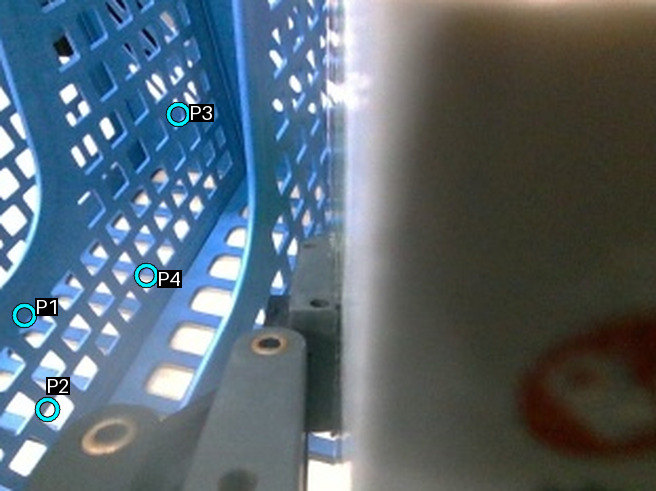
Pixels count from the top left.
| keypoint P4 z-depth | 24 centimetres. |
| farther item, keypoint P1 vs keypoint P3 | Keypoint P3. |
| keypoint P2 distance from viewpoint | 18 centimetres. |
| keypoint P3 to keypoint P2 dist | 15 centimetres. |
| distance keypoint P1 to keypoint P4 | 8 centimetres. |
